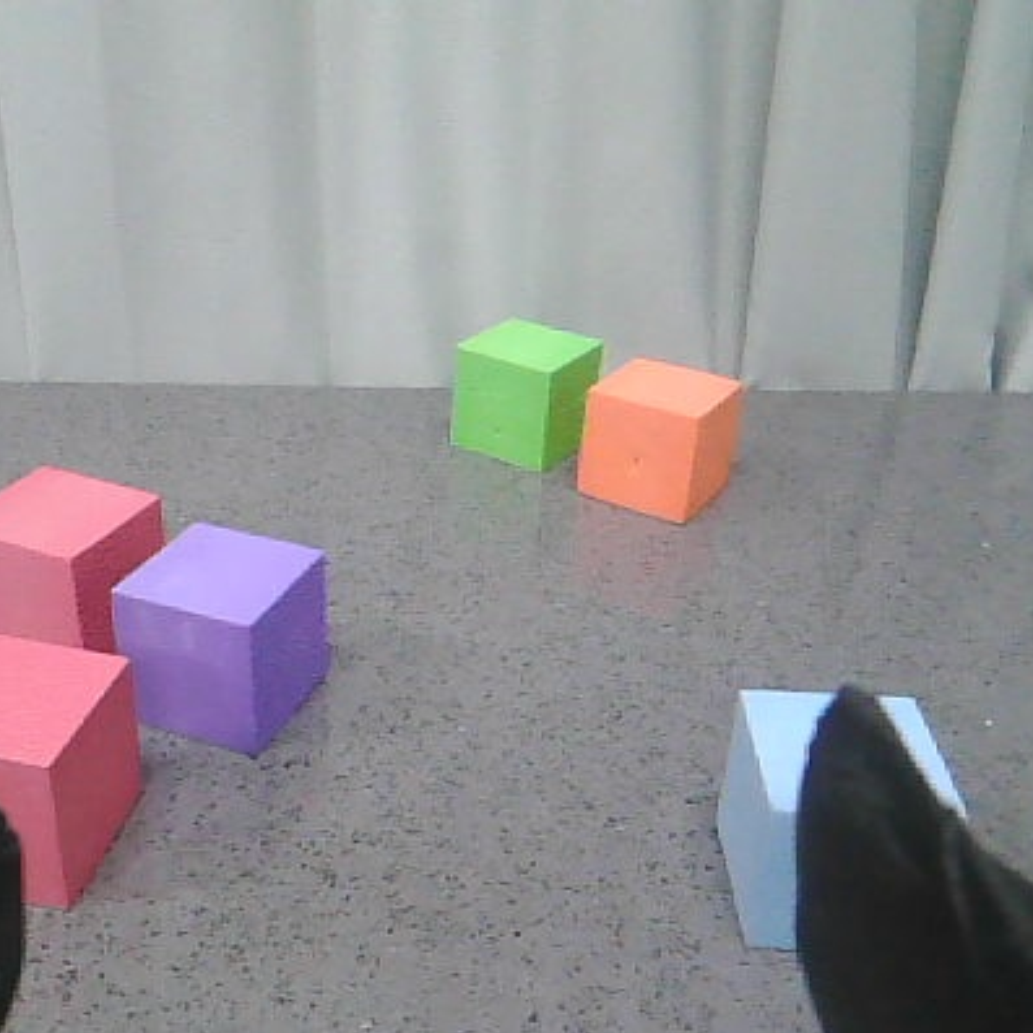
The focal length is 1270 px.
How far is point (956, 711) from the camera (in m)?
0.522
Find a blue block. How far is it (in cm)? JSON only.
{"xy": [776, 727], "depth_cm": 41.4}
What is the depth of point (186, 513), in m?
0.648
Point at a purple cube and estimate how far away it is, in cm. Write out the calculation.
Location: (219, 623)
Opposite edges: (194, 737), (244, 535)
Size in the image = sqrt((244 - 194)**2 + (737 - 535)**2) = 208 px
Physical size ~ 8.1 cm
Distance = focal length * physical size / size in the image = 1270 * 8.1 / 208 = 49.5 cm
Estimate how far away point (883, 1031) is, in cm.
9.5
